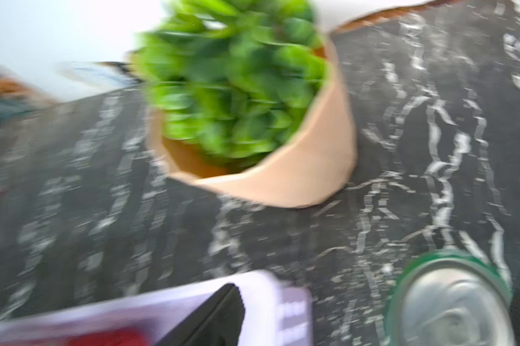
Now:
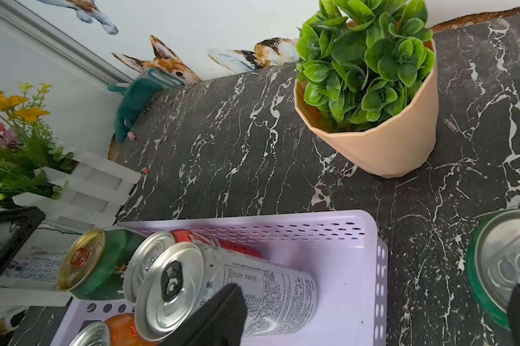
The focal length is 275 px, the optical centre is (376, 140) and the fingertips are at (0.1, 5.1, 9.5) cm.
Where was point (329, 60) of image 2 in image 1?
[188, 79]
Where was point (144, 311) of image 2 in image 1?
out of view
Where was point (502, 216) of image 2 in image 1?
[424, 266]
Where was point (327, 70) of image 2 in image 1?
[189, 92]
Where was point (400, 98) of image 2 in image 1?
[295, 121]
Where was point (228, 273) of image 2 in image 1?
out of view
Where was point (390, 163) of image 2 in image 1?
[299, 194]
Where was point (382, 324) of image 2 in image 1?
out of view
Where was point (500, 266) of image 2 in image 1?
[423, 339]
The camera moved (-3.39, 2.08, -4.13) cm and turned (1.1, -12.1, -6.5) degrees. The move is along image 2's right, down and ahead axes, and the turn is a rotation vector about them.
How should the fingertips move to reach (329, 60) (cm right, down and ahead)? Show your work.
Match in image 1: (188, 79)
Lens distortion: small
Without the rotation = (188, 79) rotated by (-1.1, 12.1, 6.5) degrees = (271, 75)
Disparity in x = 271 - 329 = -58 px
Pixels from centre = 271 - 376 = -105 px
Depth = (focal length * move right - pixels from centre * move ahead) / disparity = (275 * (-3.39) - (-105) * (-4.13)) / (-58) = (-932.25 - 433.65) / (-58) = -1365.9 / (-58) = 23.6 cm
Right of the camera: about -4.0 cm
Down from the camera: about -6.5 cm
From the fingertips = (right, down, depth) - fingertips = (-4.0, -6.5, 23.6) - (0.1, 5.1, 9.5) = (-4.1, -11.6, 14.1) cm
Would the fingertips close on that exact spot? no
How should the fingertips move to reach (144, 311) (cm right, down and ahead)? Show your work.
Match in image 1: out of view, so can't triangulate
Depth by eye: about 18.0 cm
Right of the camera: about -15.2 cm
Down from the camera: about 10.4 cm
From the fingertips = (right, down, depth) - fingertips = (-15.2, 10.4, 18.0) - (0.1, 5.1, 9.5) = (-15.3, 5.3, 8.5) cm
Would the fingertips close on that exact spot? no
